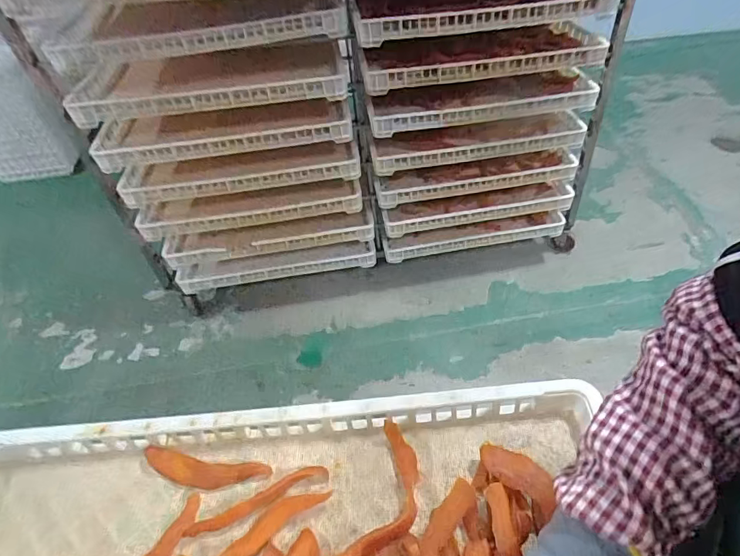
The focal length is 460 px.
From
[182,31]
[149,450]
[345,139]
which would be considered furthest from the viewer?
[345,139]

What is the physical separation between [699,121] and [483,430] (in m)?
1.43

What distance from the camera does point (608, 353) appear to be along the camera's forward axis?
1.31 metres

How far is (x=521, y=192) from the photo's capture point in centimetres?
124.6

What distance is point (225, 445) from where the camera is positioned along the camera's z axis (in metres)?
0.51

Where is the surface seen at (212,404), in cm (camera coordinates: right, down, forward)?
(-46.3, 38.3, 142.0)

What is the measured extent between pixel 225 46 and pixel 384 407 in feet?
2.31

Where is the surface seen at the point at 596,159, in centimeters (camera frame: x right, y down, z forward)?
(75.5, -39.1, 145.5)

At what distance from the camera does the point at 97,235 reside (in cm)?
158.8

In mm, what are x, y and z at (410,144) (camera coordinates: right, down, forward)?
(101, -311, 1082)

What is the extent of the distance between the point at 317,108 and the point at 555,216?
76.4 centimetres

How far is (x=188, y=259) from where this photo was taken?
1.34 meters

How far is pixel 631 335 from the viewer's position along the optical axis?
129.0cm

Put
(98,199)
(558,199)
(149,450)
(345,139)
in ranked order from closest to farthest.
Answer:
(149,450) → (345,139) → (558,199) → (98,199)

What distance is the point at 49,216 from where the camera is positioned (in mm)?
1582

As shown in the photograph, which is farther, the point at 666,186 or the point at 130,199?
the point at 666,186

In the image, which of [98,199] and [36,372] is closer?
[36,372]

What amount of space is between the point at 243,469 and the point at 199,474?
44 mm

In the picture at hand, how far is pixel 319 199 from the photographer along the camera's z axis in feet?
4.05

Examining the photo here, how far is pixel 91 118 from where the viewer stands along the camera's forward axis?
97.6 cm

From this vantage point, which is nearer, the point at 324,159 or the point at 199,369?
the point at 324,159

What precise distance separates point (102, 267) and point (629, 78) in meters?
1.77

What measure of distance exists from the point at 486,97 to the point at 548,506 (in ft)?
2.62
